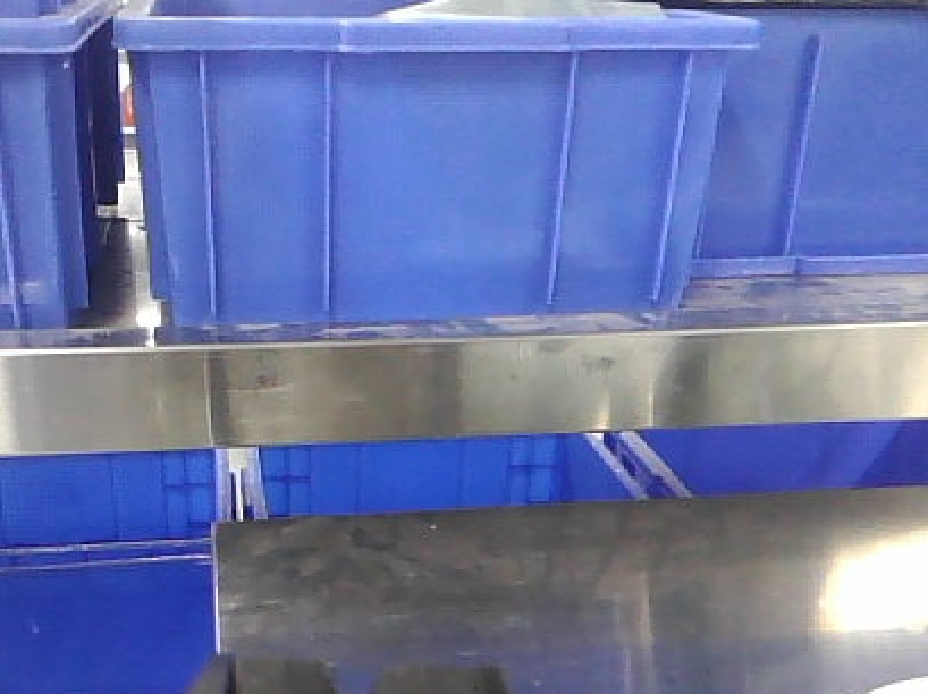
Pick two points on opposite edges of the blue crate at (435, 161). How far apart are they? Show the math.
Physical size ≈ 32.0 cm
Edges: (141, 161), (709, 161)
Size in pixels = 709 - 141 = 568 px
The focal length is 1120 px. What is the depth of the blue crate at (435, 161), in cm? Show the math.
Depth = focal length * physical size / size in pixels = 1120 * 32.0 / 568 = 63.1 cm
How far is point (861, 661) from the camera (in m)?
0.504
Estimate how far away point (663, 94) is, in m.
0.619
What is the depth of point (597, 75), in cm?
61.1
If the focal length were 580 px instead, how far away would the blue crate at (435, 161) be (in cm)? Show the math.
Depth = focal length * physical size / size in pixels = 580 * 32.0 / 568 = 32.7 cm
